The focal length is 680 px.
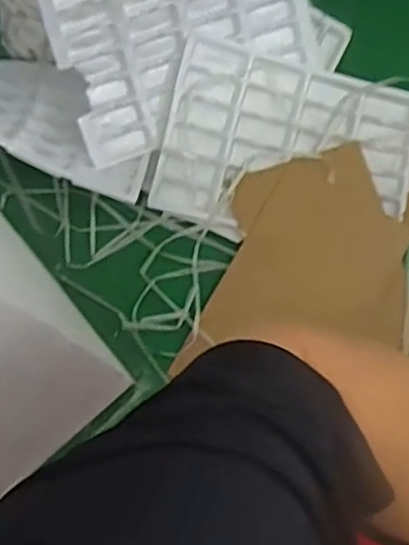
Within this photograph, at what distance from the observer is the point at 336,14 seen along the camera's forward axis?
1.36 m

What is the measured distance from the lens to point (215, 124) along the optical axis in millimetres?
1253

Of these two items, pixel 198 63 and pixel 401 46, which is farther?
pixel 401 46

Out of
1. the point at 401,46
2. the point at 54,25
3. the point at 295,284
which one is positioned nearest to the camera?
the point at 54,25

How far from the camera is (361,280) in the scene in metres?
1.23

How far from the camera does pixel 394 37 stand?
1.39m

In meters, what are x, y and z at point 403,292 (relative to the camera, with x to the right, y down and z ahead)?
(0.360, 0.036, 1.213)

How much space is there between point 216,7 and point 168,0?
0.09m

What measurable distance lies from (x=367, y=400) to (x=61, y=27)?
3.186 ft

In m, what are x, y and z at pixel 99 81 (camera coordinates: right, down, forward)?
(-0.182, -0.335, 1.211)

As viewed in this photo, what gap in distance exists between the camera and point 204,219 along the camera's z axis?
1.25 meters

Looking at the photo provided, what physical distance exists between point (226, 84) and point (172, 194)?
0.23 meters

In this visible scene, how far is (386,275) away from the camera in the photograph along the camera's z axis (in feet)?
4.01

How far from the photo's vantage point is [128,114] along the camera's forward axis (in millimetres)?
1240

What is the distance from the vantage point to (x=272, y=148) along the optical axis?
4.167 feet

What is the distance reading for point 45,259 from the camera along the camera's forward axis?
4.251 feet

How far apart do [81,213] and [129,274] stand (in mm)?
150

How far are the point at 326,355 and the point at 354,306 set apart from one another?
0.89 meters

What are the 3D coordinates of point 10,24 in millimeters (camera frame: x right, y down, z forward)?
(-372, -477, 1344)

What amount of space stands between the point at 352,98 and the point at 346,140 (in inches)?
3.23

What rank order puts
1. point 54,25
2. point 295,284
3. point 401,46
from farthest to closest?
point 401,46 → point 295,284 → point 54,25
